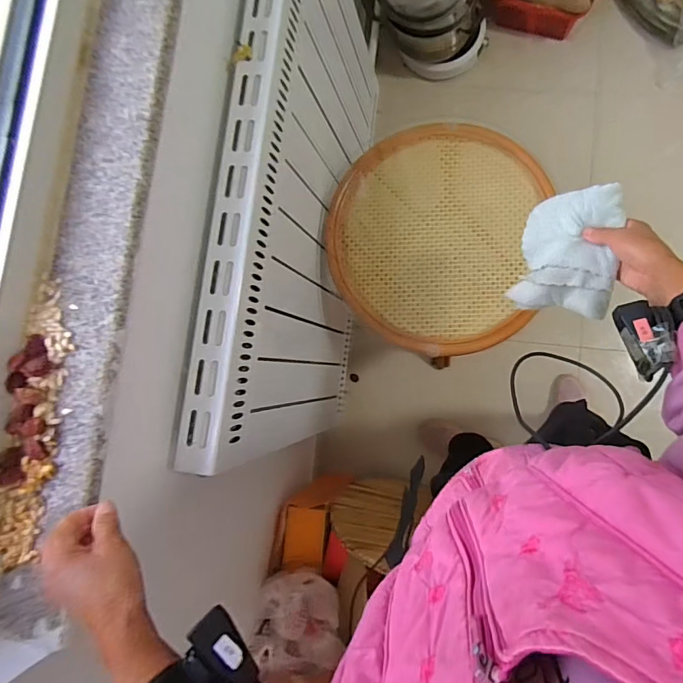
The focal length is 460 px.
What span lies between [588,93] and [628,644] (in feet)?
5.286

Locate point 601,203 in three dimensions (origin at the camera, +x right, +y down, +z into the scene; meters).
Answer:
(0.310, -0.164, 0.494)

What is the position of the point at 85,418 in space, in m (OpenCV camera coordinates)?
(-0.275, 0.082, 0.583)

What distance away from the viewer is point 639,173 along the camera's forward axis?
141.4 cm

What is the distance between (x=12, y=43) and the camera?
23.20 inches

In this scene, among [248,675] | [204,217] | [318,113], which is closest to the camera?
[248,675]

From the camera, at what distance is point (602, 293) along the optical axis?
1.662 feet

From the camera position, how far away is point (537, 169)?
84.2 cm

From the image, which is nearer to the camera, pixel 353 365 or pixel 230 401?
pixel 230 401

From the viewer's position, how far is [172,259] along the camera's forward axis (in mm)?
680

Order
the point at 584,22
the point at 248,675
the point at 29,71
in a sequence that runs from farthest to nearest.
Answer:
the point at 584,22 > the point at 29,71 > the point at 248,675

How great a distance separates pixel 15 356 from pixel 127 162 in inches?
9.91

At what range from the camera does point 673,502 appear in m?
0.177

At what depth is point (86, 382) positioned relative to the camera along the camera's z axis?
58.6 centimetres

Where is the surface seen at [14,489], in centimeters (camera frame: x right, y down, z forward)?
(-34.7, 15.9, 59.3)

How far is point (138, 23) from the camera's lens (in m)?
0.604

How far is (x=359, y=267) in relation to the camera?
0.924 metres

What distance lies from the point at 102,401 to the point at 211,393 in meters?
0.135

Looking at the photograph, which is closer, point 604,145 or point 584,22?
point 584,22

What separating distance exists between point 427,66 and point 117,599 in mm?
1492

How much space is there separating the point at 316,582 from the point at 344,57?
3.719ft

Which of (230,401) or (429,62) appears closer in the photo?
(230,401)

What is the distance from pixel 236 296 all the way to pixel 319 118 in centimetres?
42.1
